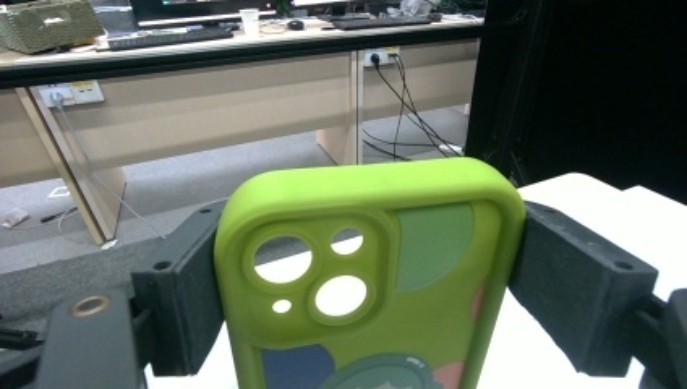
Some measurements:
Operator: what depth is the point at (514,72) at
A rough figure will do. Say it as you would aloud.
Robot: one hundred twenty-eight centimetres
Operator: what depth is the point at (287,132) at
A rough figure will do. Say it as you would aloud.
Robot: one hundred sixty-three centimetres
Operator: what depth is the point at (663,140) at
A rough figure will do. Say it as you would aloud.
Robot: one hundred centimetres
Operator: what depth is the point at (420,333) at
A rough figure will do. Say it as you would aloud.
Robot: ten centimetres
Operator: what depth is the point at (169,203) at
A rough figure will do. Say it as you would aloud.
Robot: one hundred eighty-one centimetres
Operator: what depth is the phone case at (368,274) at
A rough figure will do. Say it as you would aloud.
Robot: eight centimetres
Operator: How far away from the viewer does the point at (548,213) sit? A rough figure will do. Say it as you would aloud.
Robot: nine centimetres
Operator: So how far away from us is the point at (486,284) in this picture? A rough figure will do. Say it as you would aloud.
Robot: nine centimetres
